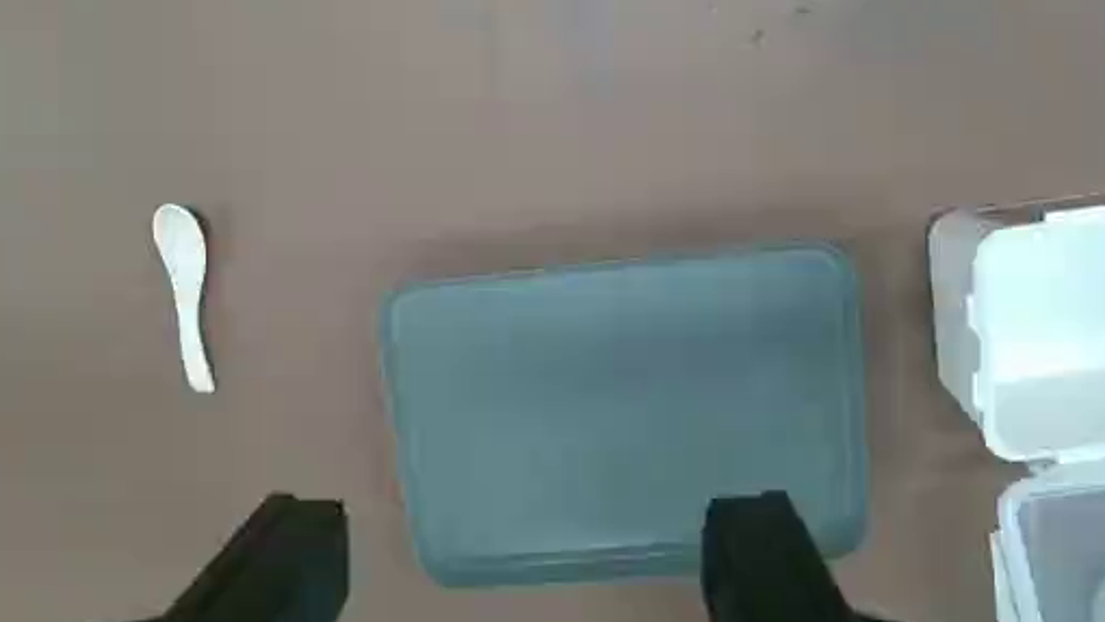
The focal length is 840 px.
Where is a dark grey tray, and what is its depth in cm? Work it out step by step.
Location: (622, 402)
Edge pixels: (395, 442), (866, 399)
Apparent span = √((866 − 395)² + (442 − 399)²) = 473 px
Actual span ≈ 35.5 cm
Depth = focal length × actual span ÷ apparent span = 840 × 35.5 ÷ 473 = 63.0 cm
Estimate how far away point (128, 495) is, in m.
0.676
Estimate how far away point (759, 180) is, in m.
0.598
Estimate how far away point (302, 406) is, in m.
0.652
